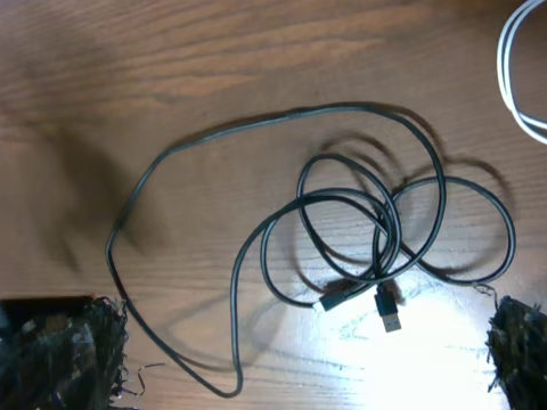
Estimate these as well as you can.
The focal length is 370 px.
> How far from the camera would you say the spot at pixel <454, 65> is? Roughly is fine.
0.25 m.
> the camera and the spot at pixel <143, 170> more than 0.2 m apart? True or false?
True.
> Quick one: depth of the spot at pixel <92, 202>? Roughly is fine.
0.40 m.
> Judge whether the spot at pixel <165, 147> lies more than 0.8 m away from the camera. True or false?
False.
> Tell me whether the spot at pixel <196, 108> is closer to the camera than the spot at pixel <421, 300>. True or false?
False.
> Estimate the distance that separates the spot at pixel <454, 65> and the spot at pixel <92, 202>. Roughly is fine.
0.36 m.
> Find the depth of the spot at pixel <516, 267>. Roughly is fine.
0.26 m.
